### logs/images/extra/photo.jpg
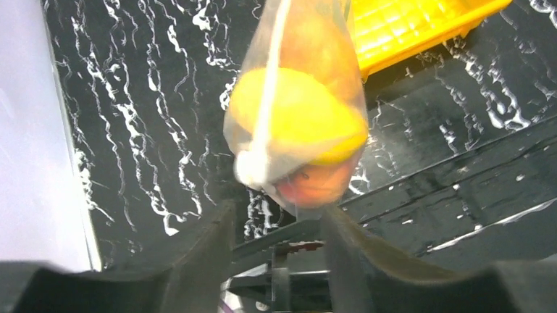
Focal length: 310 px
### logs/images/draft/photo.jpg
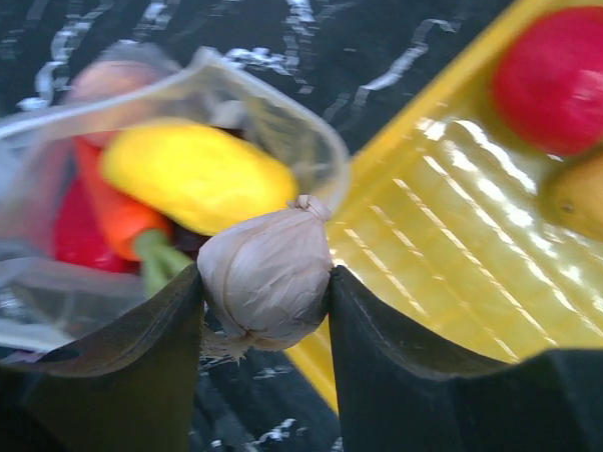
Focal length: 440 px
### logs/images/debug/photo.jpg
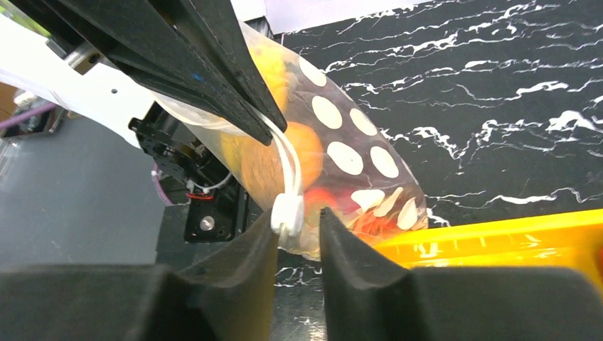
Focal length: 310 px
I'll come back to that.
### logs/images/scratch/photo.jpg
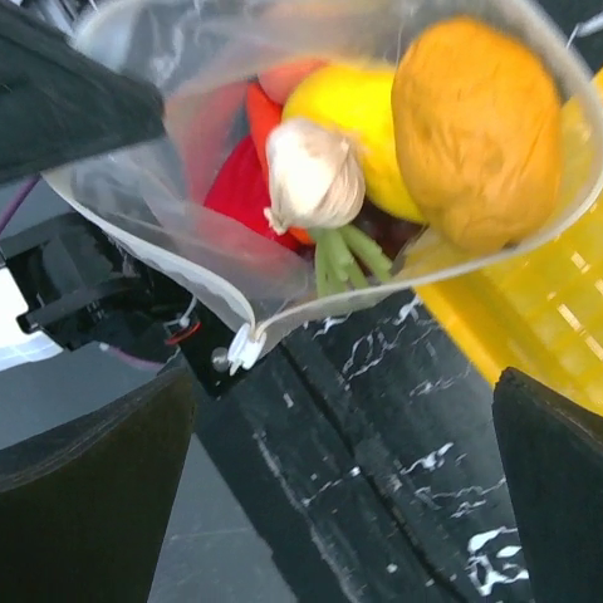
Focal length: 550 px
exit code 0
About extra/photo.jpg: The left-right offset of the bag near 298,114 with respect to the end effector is 1.5 cm right.
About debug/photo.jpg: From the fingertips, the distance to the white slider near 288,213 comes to 2.7 cm.
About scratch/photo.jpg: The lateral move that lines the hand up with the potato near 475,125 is 5.2 cm right.
